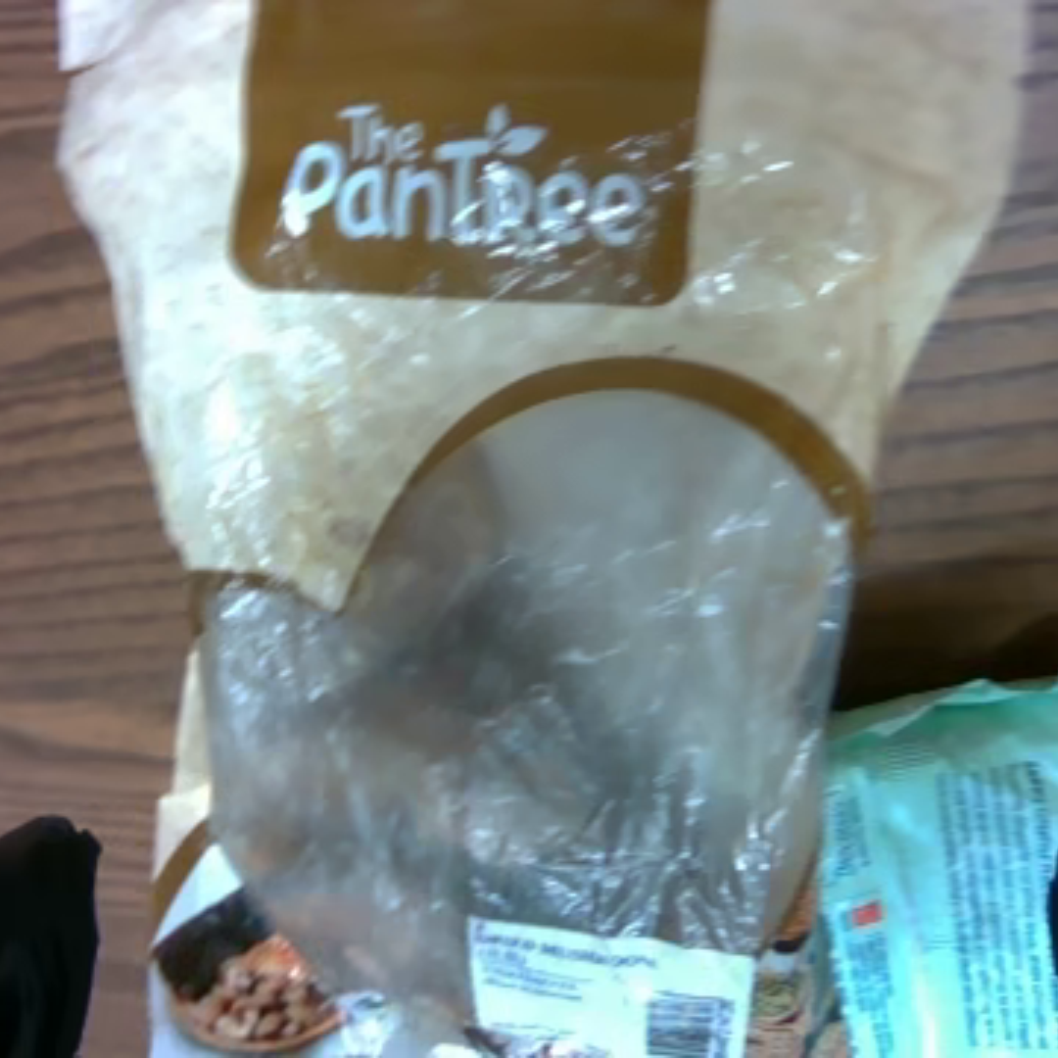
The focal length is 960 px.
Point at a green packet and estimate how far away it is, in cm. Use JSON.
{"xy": [980, 765], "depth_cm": 16.1}
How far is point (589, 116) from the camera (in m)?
0.13
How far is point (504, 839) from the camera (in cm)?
15.7
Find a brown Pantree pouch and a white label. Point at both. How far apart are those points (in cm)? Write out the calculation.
Brown Pantree pouch: at (536, 245), depth ≈ 13.5 cm
White label: at (636, 997), depth ≈ 16.4 cm
Gap in the image plane ≈ 12.2 cm
Depth gap = 16.4 - 13.5 = 2.9 cm
Straight-line distance = sqrt(gap in the image plane^2 + depth gap^2) = sqrt(12.2^2 + 2.9^2) = 12.5 cm
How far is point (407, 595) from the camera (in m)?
0.15
